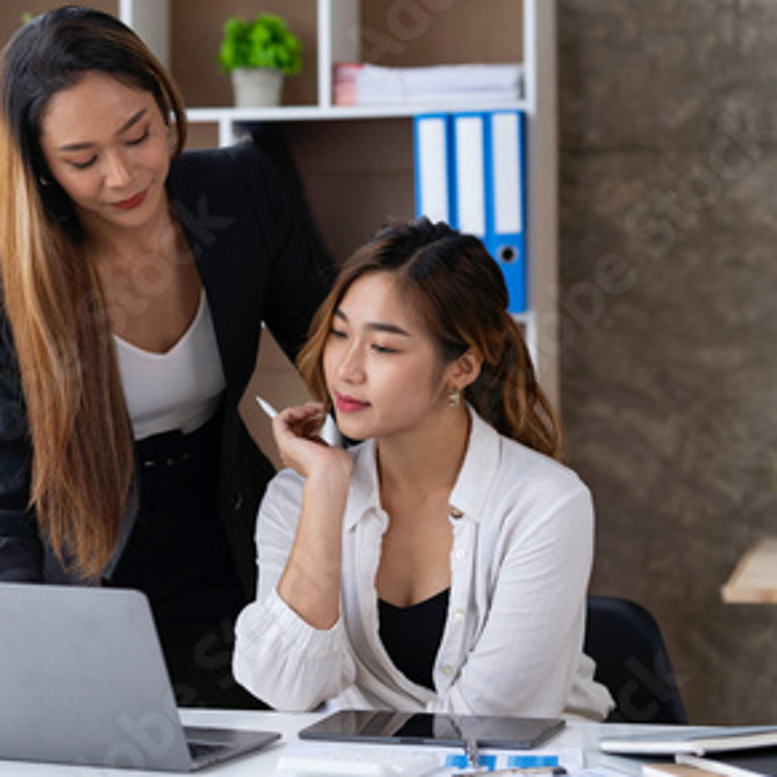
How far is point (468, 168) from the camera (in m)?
4.043
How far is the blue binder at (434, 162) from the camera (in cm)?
404.3
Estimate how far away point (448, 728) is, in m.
2.723
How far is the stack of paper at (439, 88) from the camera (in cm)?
410.5
